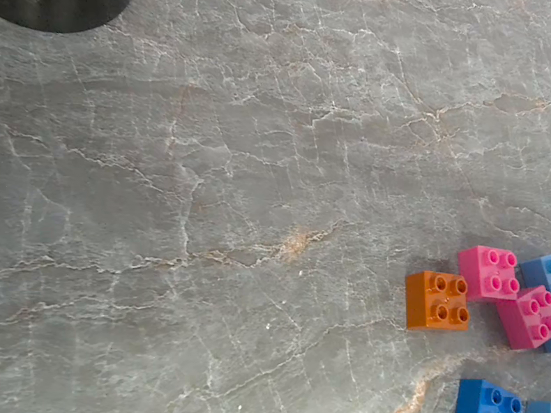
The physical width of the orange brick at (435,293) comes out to 3.8 centimetres.
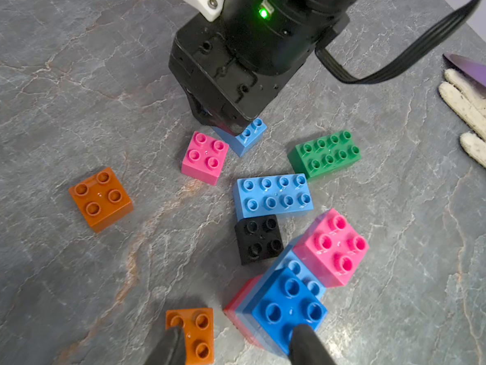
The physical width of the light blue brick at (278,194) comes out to 3.0 centimetres.
